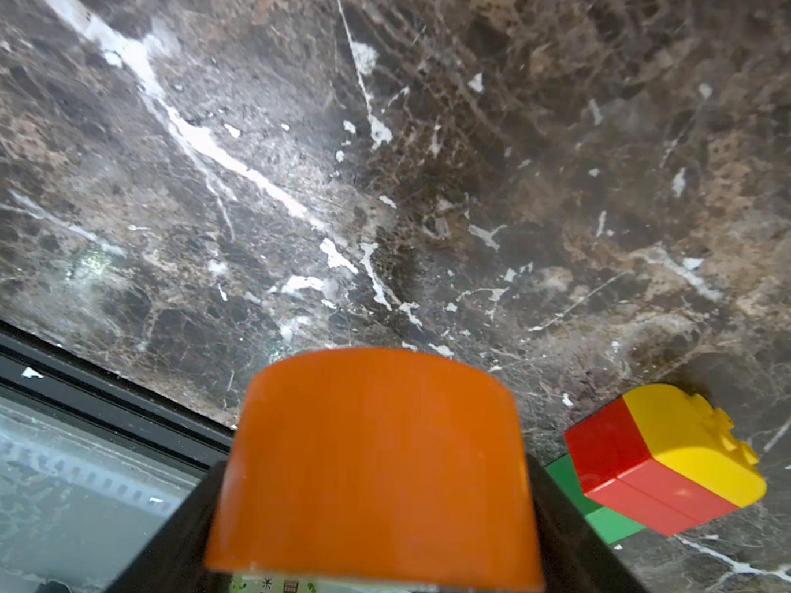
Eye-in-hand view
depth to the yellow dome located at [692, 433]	16.9 cm
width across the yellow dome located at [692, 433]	3.6 cm
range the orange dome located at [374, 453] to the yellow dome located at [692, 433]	17.9 cm
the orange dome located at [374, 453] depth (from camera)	6.3 cm
